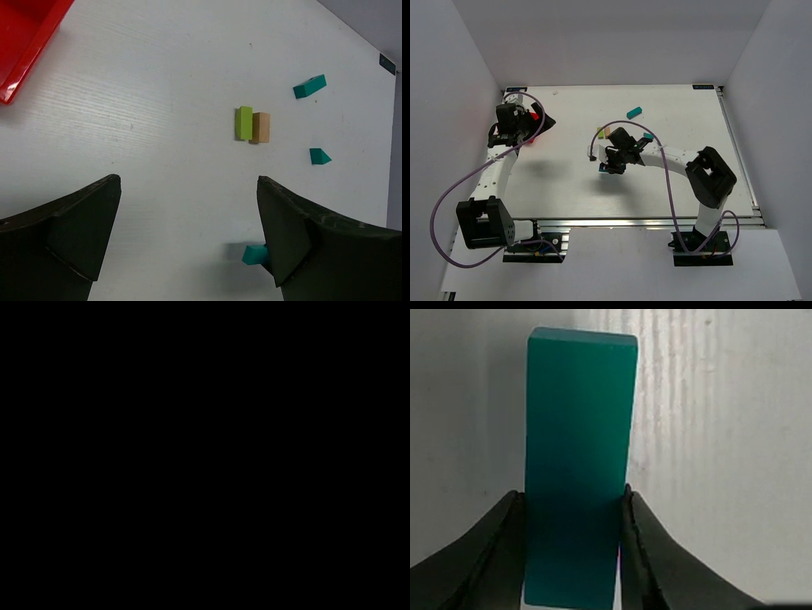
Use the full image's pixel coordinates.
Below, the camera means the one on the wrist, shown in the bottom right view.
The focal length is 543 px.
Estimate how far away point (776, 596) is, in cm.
20.7
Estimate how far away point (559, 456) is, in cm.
13.3
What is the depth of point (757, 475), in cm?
19.3
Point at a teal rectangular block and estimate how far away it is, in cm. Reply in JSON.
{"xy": [579, 469], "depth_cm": 13.4}
